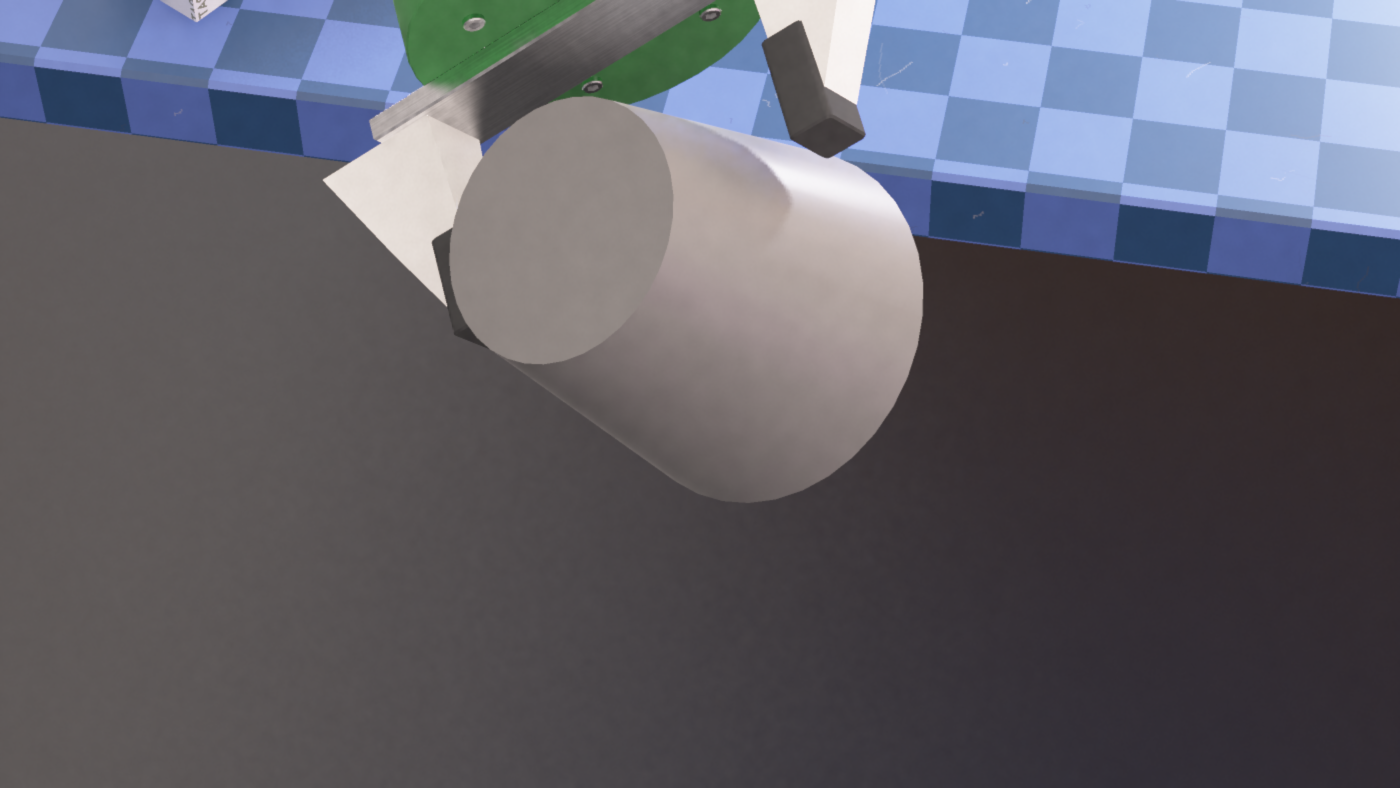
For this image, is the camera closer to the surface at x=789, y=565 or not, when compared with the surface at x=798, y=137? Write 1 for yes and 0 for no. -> 0
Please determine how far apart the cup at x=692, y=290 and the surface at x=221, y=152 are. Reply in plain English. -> Around 1.71 m.
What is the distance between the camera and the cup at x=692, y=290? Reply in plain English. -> Estimated at 0.65 m.
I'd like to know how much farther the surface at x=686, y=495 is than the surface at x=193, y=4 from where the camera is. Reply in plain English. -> Around 1.02 m, I think.
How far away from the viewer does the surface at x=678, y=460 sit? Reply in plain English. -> Roughly 0.69 m from the viewpoint.
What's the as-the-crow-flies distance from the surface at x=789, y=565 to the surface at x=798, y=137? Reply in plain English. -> They're about 1.40 m apart.
